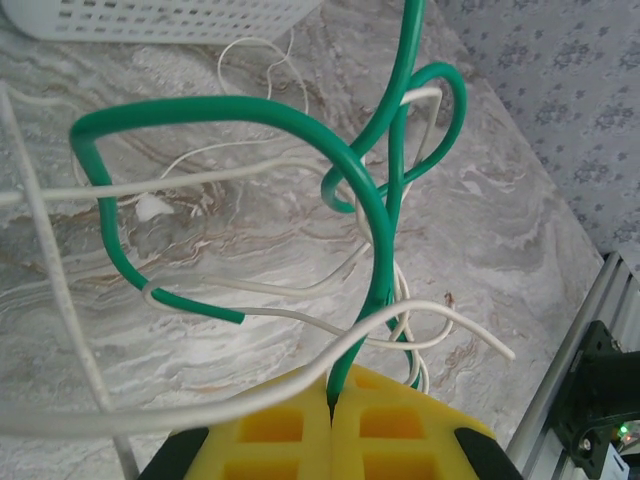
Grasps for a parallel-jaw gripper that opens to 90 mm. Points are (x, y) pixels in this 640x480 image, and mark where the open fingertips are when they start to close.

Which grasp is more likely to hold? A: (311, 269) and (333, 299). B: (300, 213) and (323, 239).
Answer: A

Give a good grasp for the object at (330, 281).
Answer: [[311, 260], [341, 303]]

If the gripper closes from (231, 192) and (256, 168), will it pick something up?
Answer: No

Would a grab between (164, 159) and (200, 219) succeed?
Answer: No

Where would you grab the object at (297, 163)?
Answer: [[231, 162], [257, 197]]

